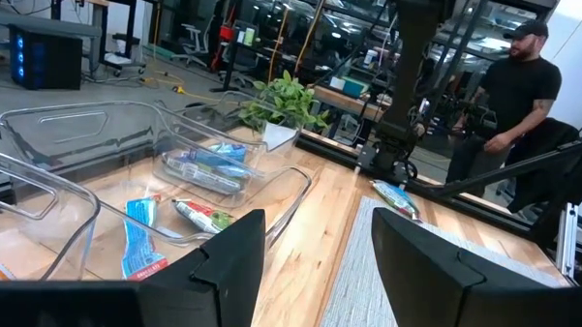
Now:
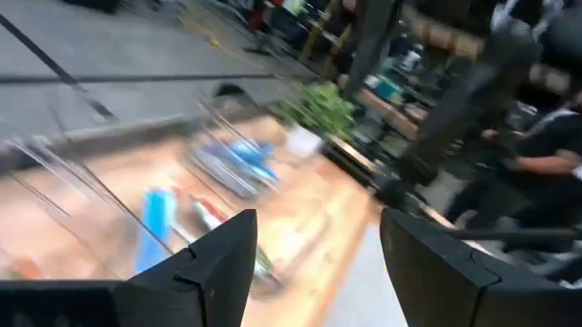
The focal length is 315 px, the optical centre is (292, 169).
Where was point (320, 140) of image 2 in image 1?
[294, 133]
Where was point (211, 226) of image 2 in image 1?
[201, 223]
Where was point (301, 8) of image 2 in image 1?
[254, 38]
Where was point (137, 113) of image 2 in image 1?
hidden
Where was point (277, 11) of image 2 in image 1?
[232, 47]
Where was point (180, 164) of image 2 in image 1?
[157, 178]
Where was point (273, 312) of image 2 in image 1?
[279, 285]
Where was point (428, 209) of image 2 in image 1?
[418, 175]
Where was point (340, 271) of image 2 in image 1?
[341, 241]
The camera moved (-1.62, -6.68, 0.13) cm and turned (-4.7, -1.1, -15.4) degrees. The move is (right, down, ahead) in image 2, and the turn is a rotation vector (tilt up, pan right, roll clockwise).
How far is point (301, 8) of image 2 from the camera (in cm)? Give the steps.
Match in image 1: (254, 38)
Lens distortion: small
Corrected for the turn = (254, 38) rotated by (4.7, 1.1, 15.4) degrees = (300, 2)
Shift in y = 2 - 8 = -6 px, too small to triangulate
Depth by eye ≈ 434.4 cm
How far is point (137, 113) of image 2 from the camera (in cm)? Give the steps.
Match in image 1: hidden, so can't triangulate
Depth by eye ≈ 201.2 cm
